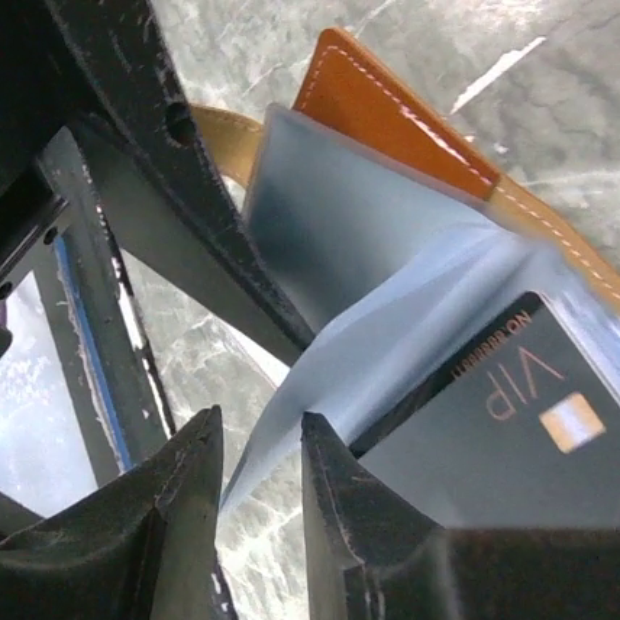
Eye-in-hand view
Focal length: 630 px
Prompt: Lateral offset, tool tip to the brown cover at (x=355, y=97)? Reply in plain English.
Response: The left/right gap between the gripper fingers and the brown cover measures 2.3 cm to the right.

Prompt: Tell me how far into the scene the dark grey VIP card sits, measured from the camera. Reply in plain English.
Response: The dark grey VIP card is at a depth of 13.3 cm.

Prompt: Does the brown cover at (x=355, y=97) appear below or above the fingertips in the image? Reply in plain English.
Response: The brown cover at (x=355, y=97) appears above the fingertips in the image.

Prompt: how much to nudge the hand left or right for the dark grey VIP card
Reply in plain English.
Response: Laterally, the dark grey VIP card lies away from the gripper tips by 5.6 cm to the right.

